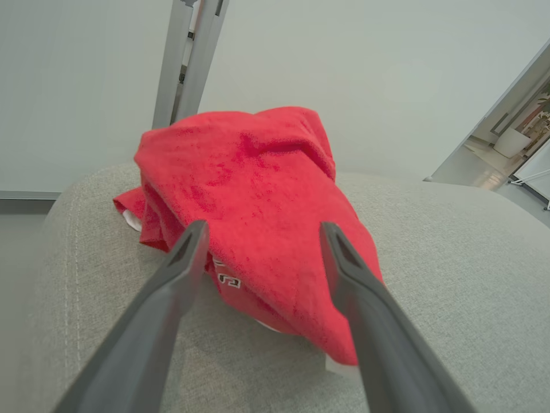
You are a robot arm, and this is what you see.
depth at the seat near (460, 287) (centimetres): 30.8
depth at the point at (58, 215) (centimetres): 23.8
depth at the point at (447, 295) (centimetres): 28.6
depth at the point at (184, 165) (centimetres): 16.1
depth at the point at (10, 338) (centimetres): 37.7
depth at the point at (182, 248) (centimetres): 9.1
